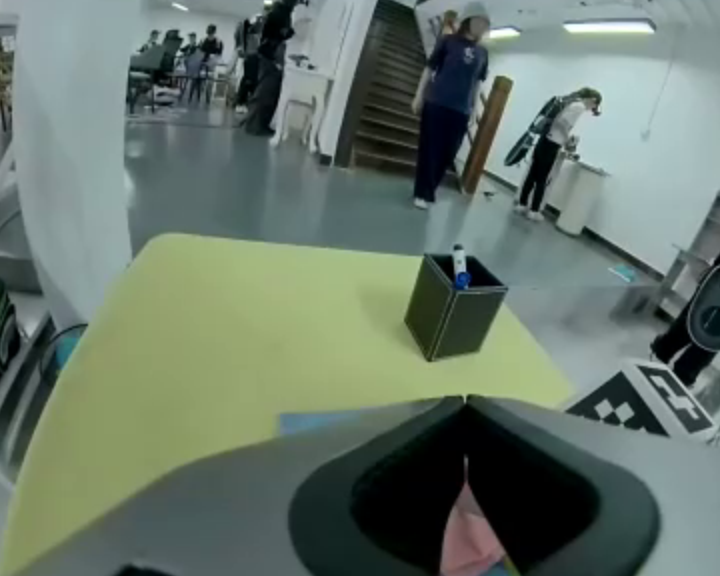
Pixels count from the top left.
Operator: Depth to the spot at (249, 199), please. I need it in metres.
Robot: The depth is 1.756 m.
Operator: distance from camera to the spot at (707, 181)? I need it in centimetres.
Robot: The camera is 133.7 cm from the spot at (707, 181).
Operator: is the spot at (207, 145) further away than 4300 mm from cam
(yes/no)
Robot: No
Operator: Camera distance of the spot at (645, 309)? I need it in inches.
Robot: It's about 71.1 in away.
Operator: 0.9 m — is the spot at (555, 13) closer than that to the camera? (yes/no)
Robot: No
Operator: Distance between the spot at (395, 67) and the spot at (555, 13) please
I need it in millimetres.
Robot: Close to 2192 mm.
